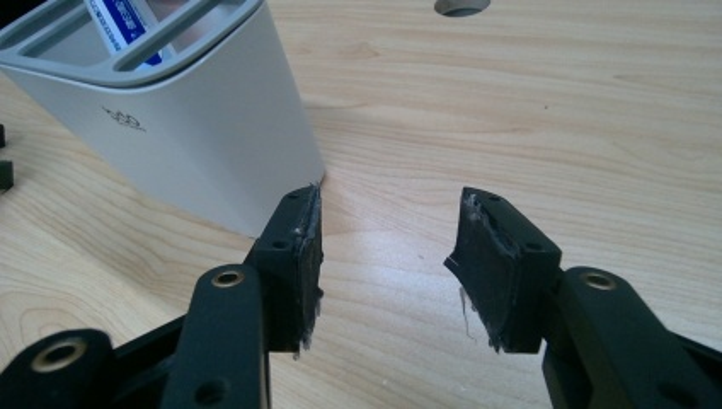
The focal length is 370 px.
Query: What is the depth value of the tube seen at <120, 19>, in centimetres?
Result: Approximately 16.5 centimetres.
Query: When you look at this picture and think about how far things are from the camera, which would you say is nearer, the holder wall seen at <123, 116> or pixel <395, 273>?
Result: The holder wall seen at <123, 116>, it seems.
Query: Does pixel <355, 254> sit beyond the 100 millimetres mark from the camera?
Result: Yes
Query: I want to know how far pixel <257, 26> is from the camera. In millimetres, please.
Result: 150 millimetres from the camera.
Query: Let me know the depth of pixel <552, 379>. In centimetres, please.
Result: I'd estimate 6.9 centimetres.
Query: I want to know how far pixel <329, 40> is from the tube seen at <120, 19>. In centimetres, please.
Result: 20.4 centimetres or so.
